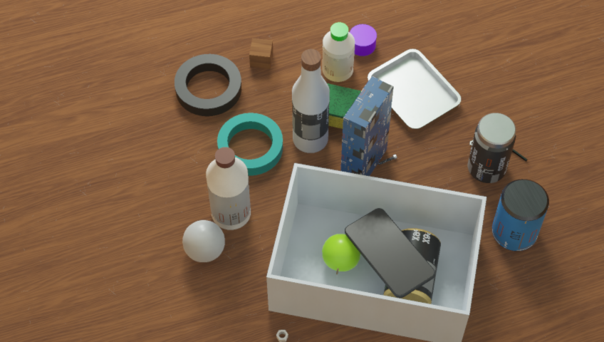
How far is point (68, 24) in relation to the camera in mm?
2129

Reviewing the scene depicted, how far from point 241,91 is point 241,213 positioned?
0.876ft

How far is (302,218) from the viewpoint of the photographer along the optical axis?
75.62 inches

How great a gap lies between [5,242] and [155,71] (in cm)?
40.3

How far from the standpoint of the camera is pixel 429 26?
2.125 metres

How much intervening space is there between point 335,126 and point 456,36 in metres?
0.292

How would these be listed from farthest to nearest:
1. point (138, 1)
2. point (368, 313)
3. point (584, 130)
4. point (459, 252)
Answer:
1. point (138, 1)
2. point (584, 130)
3. point (459, 252)
4. point (368, 313)

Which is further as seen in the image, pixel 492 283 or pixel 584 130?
pixel 584 130

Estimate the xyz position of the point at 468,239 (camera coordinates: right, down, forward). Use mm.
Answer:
(268, 109, 1901)

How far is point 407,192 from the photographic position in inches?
72.19

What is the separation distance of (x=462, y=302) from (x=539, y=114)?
15.25 inches

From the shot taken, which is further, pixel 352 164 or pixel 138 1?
pixel 138 1

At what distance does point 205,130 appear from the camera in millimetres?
2013

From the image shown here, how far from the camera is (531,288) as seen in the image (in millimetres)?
1859

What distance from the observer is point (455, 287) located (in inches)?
73.11

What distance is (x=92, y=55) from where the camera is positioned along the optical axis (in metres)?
2.094

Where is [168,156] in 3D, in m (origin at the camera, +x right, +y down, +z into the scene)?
(-0.225, -0.025, 1.986)
